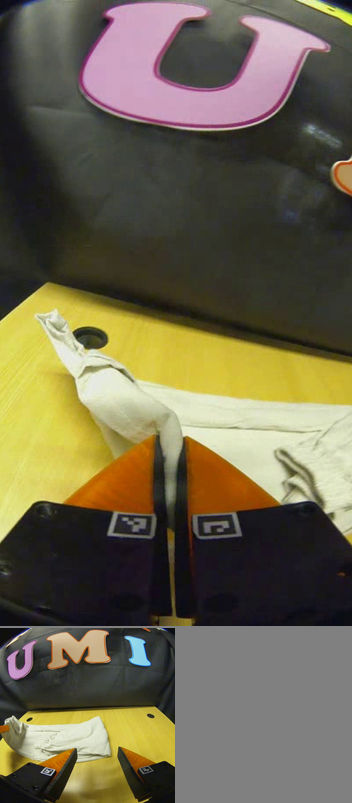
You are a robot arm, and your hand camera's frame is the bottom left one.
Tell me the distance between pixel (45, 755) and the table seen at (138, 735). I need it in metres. The distance is about 0.415 m.
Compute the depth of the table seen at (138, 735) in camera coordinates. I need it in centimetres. 33.3 cm.
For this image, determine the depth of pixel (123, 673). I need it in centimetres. It's roughly 42.2 cm from the lens.
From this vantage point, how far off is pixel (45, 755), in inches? It's 10.6 in away.
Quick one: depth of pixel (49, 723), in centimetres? It's 47.7 cm away.
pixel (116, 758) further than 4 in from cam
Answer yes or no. Yes
